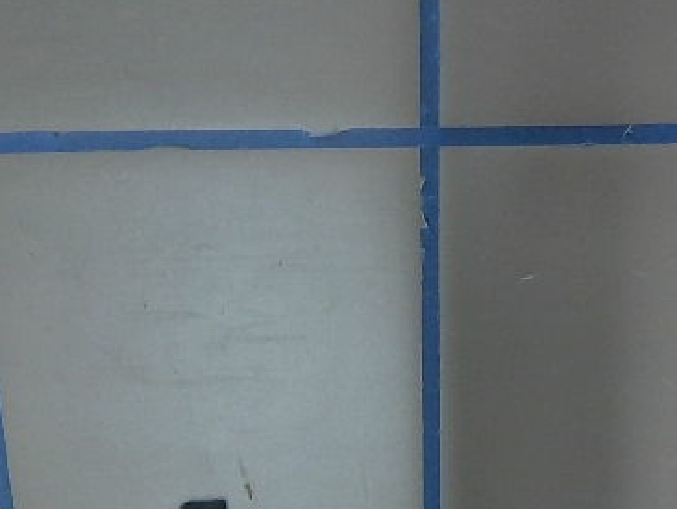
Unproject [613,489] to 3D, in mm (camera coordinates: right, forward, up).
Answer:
(151, 459, -129)

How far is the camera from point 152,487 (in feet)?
1.581

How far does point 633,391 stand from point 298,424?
0.594ft

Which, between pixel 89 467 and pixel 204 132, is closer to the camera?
pixel 204 132

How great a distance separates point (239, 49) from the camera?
0.436m

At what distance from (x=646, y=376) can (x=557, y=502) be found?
86mm

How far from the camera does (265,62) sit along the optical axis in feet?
1.431

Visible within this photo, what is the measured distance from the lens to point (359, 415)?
0.463 metres

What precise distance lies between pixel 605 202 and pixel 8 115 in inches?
11.89

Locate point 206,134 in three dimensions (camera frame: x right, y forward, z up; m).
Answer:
(-0.065, 0.445, 0.059)

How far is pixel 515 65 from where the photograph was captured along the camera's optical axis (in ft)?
1.394

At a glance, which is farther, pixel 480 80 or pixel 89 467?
pixel 89 467

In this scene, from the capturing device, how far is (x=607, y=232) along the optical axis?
1.425ft

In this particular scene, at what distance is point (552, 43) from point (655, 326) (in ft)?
0.508

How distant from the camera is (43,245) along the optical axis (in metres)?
0.463

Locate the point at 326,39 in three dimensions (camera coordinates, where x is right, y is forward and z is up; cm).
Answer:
(-0.5, 43.2, 10.4)

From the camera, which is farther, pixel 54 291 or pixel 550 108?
pixel 54 291

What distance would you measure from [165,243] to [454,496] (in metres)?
0.206

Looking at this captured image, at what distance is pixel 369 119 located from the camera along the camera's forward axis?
0.436 metres

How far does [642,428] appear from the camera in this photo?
451 millimetres

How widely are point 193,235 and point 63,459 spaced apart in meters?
0.147
